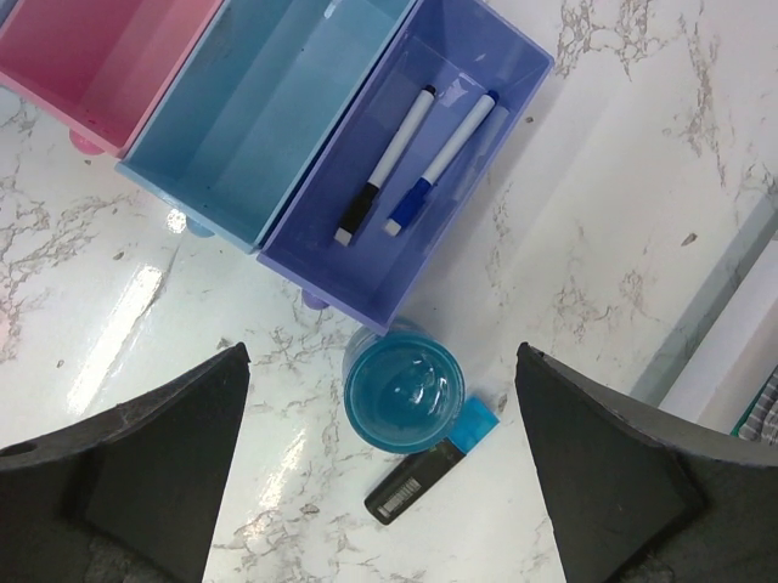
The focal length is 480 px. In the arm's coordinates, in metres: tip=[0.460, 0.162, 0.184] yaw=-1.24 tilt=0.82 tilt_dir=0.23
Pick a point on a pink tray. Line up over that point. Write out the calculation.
Pink tray: at (95, 61)
Where the gripper would land: (363, 325)
Offset right in the picture ≈ -0.151 m
Offset up in the picture ≈ 0.150 m
Picture right, in the arm's axes = (cos(yaw), sin(yaw)) = (cos(-1.24), sin(-1.24)) = (0.325, -0.946)
Picture up, in the arm's axes = (-sin(yaw), cos(yaw)) = (0.946, 0.325)
Move = offset right · picture right + offset up · picture up = -0.151 · (0.325, -0.946) + 0.150 · (0.946, 0.325) = (0.093, 0.192) m
Goal = tip + move = (0.460, 0.162) + (0.093, 0.192) = (0.553, 0.354) m
Distance to move = √(0.093² + 0.192²) = 0.213 m
Lined up to begin with (within 0.02 m)? 0.213 ≥ 0.02, so no
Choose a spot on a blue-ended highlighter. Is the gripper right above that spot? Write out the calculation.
Blue-ended highlighter: at (406, 211)
Where the gripper would land: (363, 325)
Offset right in the picture ≈ 0.031 m
Offset up in the picture ≈ 0.063 m
Picture right, in the arm's axes = (cos(yaw), sin(yaw)) = (cos(-1.24), sin(-1.24)) = (0.325, -0.946)
Picture up, in the arm's axes = (-sin(yaw), cos(yaw)) = (0.946, 0.325)
Move = offset right · picture right + offset up · picture up = 0.031 · (0.325, -0.946) + 0.063 · (0.946, 0.325) = (0.070, -0.009) m
Goal = tip + move = (0.460, 0.162) + (0.070, -0.009) = (0.530, 0.153) m
Distance to move = √(0.070² + (-0.009)²) = 0.071 m
Lined up (within 0.02 m)? 0.071 ≥ 0.02, so no
